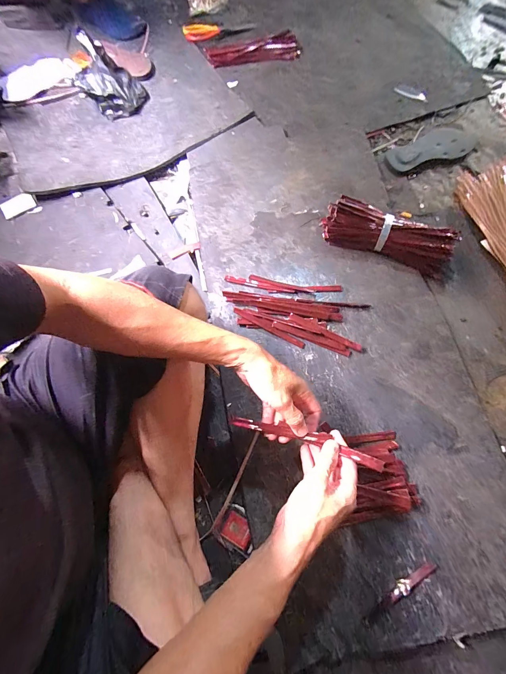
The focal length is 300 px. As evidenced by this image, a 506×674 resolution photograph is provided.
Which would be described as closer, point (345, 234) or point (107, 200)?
point (345, 234)

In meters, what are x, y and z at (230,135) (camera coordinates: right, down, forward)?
(-0.055, -0.501, 0.755)

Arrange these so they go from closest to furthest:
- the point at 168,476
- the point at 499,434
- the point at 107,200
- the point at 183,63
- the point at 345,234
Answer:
the point at 168,476, the point at 499,434, the point at 345,234, the point at 107,200, the point at 183,63

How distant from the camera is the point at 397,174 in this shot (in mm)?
719

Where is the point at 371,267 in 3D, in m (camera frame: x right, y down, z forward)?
(0.244, -0.143, 0.628)

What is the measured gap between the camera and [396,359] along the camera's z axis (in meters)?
0.549

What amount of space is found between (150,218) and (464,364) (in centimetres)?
71.1

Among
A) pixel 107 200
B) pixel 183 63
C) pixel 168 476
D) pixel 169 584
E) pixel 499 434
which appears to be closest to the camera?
pixel 169 584

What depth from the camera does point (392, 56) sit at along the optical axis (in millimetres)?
868

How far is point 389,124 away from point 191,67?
587mm

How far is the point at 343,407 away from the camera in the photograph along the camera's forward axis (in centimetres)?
53.4

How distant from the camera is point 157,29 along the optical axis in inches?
38.05

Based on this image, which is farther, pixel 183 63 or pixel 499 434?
pixel 183 63

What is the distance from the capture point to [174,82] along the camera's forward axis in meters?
0.880

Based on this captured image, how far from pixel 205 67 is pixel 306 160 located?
1.545 feet

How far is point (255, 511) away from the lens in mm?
485

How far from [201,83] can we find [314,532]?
1.090 metres

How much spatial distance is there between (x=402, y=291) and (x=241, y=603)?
55.8 centimetres

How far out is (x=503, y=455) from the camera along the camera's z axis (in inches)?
19.05

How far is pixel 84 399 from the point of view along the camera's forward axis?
0.403 meters

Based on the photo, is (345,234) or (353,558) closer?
(353,558)

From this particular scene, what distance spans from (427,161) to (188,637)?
969 mm

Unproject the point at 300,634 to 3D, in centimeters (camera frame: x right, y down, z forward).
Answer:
(6.6, 41.3, 42.2)
